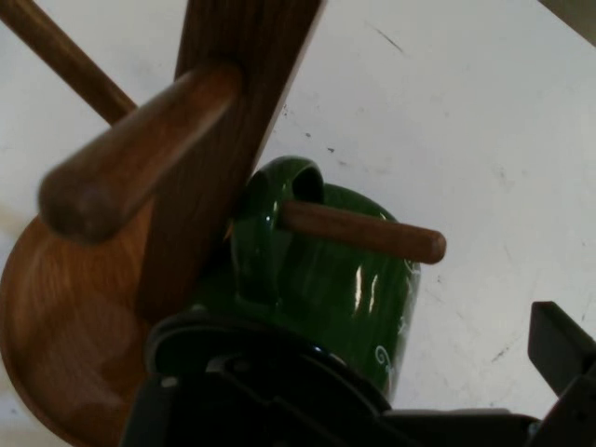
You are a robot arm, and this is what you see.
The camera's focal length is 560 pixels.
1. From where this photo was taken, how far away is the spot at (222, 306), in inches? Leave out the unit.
6.9
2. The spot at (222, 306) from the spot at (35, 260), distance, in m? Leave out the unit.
0.139
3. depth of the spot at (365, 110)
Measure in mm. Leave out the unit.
401
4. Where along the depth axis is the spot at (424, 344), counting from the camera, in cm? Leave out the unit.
33.0
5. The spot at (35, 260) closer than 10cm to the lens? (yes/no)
No.
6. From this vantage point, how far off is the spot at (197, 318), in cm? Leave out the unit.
17.6
